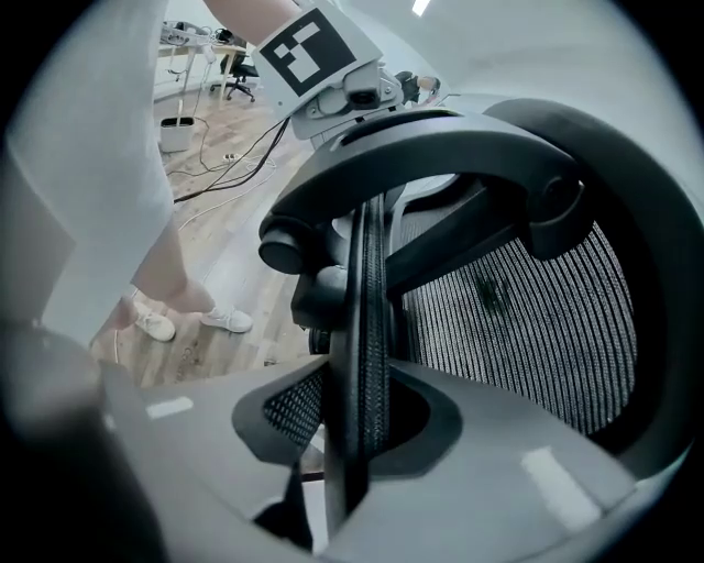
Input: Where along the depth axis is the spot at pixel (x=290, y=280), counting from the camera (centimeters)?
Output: Depth: 102.5 centimeters.
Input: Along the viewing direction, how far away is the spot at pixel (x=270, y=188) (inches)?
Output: Close to 46.7 inches.
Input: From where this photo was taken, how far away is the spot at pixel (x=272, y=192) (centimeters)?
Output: Depth: 118.7 centimeters.
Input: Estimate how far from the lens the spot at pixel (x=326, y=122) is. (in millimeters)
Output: Maybe 130 millimeters.
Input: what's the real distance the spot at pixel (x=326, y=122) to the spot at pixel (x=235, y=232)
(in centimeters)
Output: Straight line: 104.0 centimeters.
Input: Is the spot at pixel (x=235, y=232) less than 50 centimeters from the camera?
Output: No.
